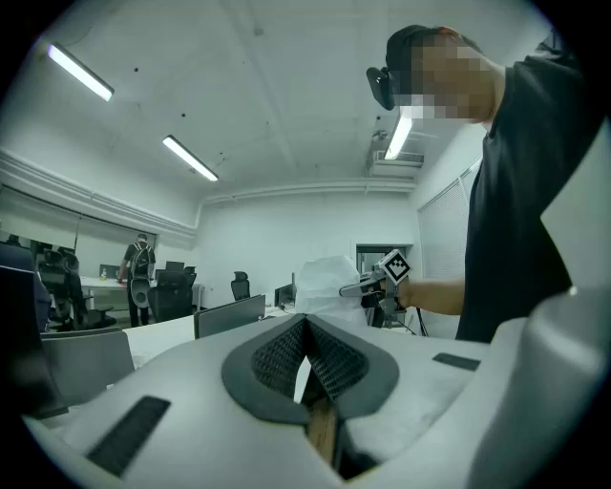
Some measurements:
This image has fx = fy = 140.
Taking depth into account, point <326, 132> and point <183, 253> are 441cm apart.
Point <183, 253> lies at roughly 326cm from the camera.
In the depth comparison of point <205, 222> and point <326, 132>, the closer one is point <326, 132>.
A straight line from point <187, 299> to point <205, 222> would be 301cm long.
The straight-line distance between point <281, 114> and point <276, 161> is 106cm.
